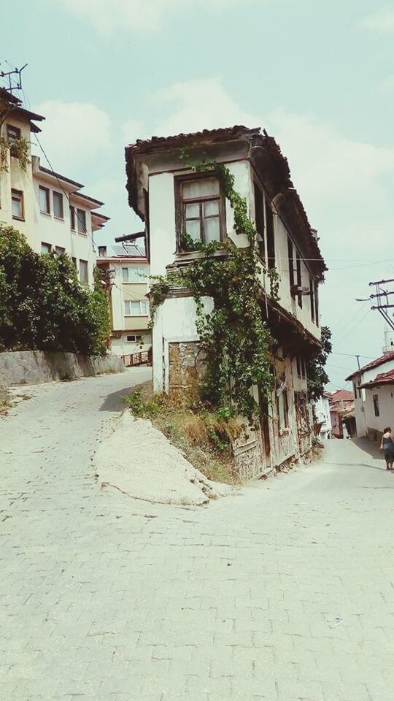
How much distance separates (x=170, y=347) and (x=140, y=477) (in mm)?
4812

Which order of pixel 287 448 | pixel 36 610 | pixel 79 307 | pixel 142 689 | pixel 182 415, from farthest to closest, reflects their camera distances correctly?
pixel 79 307, pixel 287 448, pixel 182 415, pixel 36 610, pixel 142 689

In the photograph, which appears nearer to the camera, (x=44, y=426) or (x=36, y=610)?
(x=36, y=610)

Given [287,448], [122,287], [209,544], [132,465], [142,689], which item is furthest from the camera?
[122,287]

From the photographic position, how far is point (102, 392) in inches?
765

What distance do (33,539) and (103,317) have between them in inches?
881

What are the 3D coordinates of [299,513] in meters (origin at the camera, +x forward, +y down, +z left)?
(8.55, 2.44, -1.53)

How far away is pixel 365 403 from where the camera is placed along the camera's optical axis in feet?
126

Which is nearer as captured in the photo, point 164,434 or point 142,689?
point 142,689

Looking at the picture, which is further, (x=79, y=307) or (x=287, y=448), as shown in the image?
(x=79, y=307)

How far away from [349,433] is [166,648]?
63.0 metres

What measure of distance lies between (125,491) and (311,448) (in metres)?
18.3

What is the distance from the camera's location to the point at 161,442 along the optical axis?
1038cm

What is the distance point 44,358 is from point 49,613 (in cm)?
1872

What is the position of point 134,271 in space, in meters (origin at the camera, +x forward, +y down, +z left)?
(45.59, -6.31, 4.98)

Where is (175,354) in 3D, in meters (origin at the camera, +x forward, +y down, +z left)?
(13.11, 0.09, 0.49)

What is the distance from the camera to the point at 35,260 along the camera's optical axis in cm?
2348

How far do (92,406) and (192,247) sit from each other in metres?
5.65

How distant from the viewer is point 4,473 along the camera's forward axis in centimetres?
929

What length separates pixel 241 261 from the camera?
1278cm

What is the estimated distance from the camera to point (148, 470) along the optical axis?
9.15 metres

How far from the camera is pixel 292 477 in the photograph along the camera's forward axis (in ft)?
52.6

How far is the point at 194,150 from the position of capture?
13445 millimetres
